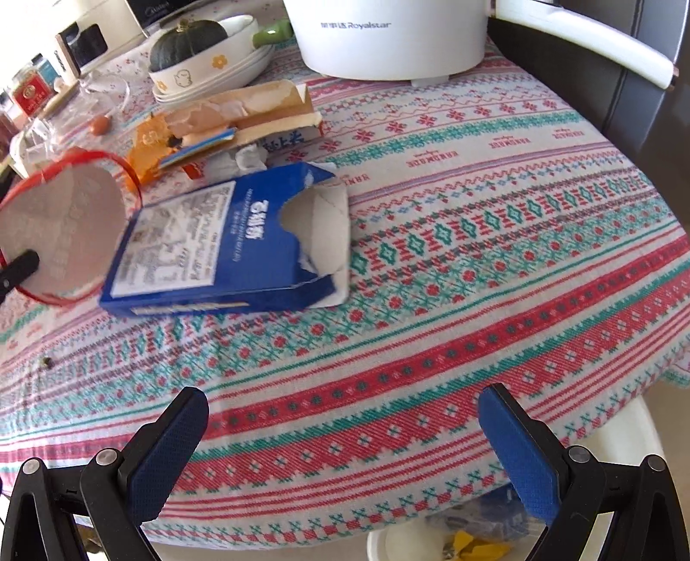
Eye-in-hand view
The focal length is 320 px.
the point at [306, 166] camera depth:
20.3 cm.
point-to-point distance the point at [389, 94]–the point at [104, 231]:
27.9 cm.
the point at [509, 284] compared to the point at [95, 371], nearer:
The point at [509, 284].
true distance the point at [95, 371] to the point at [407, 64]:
37.5 cm.
